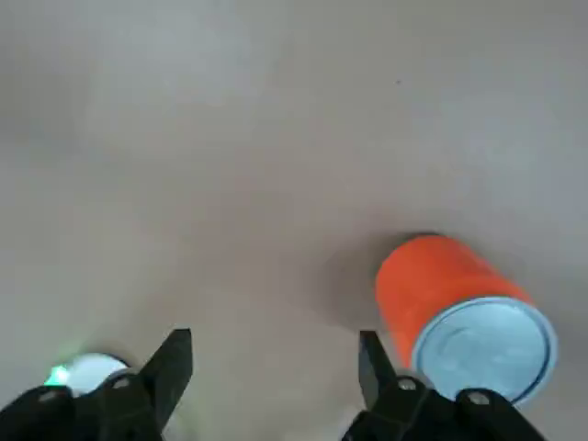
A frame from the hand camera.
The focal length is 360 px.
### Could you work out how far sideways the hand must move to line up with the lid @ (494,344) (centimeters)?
right 23.7 cm

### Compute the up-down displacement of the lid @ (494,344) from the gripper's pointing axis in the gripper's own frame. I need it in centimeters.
down 12.0 cm

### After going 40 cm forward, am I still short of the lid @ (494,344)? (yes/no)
no

